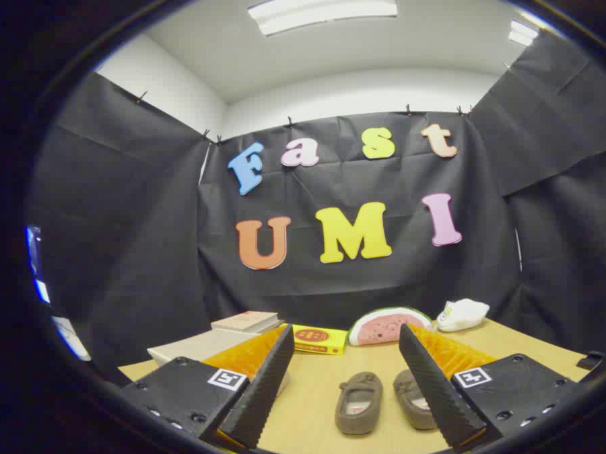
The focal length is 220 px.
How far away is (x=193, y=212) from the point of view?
132.4 centimetres

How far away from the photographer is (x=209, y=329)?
1.07 metres

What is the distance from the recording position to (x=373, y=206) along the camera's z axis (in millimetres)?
1079

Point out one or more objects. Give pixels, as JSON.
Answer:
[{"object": "pale storage box", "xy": [201, 347]}]

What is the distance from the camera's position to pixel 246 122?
1733 mm

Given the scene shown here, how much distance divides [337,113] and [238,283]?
1.47 metres

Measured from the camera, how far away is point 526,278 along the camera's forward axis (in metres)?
0.62

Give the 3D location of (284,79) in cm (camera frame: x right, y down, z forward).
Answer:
(-32.2, -178.2, 178.7)

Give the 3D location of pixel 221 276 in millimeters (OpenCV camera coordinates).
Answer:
(-494, 326, 1195)

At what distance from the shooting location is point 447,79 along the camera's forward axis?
1.23 meters

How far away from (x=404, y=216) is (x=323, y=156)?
2.079ft

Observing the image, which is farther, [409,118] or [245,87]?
[245,87]

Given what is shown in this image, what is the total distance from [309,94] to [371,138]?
94.0cm

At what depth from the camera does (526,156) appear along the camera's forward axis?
57.7cm

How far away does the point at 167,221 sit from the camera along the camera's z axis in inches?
43.87

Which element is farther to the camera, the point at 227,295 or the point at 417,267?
the point at 227,295

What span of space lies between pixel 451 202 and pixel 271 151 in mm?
1179
